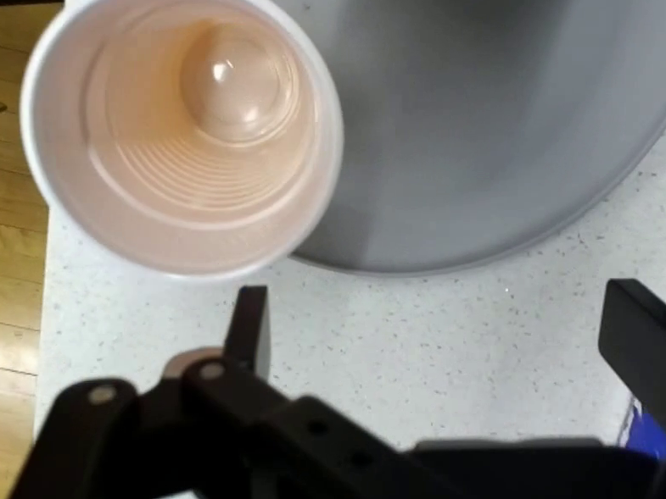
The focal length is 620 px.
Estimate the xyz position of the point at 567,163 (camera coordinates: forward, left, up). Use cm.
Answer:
(30.0, -11.3, 4.2)

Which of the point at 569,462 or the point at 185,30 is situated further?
the point at 185,30

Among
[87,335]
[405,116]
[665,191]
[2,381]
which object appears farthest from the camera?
[2,381]

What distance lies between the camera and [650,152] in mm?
307

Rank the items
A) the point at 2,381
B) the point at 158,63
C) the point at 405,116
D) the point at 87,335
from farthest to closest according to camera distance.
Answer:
1. the point at 2,381
2. the point at 87,335
3. the point at 405,116
4. the point at 158,63

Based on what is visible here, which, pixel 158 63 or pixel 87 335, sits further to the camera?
pixel 87 335

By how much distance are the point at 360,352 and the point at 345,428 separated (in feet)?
0.86

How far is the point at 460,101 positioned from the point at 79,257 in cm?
21.0

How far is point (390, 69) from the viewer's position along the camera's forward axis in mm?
285

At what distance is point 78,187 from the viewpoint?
7.60 inches

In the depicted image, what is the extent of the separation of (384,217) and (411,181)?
0.02 meters

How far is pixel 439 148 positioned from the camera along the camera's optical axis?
30.0cm

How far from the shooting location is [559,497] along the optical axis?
0.09 m

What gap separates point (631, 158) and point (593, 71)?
0.04 m

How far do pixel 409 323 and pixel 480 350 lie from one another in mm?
44

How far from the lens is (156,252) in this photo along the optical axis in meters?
0.20

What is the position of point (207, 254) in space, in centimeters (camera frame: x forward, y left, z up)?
(20.4, 4.2, -0.2)

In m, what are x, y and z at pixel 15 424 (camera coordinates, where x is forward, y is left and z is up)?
(1.438, 0.741, -0.408)

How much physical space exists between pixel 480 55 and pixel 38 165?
0.20 m

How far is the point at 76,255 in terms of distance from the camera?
32.4 cm

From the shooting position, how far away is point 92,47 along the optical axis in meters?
0.19

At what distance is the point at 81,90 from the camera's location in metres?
0.20

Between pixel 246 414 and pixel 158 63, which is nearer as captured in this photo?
pixel 246 414
